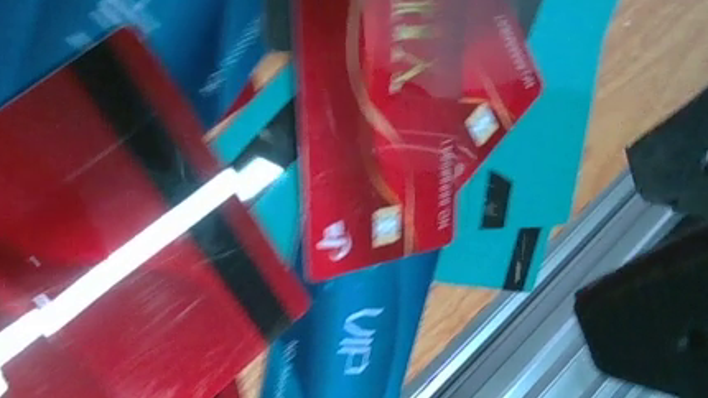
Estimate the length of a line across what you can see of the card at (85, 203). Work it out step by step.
Actual span ~ 8.5 cm
Opposite edges: (14, 100), (216, 394)
Span in pixels = sqrt((216 - 14)**2 + (394 - 100)**2) = 357 px
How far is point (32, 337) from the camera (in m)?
0.139
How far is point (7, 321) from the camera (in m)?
0.135
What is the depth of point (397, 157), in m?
0.180
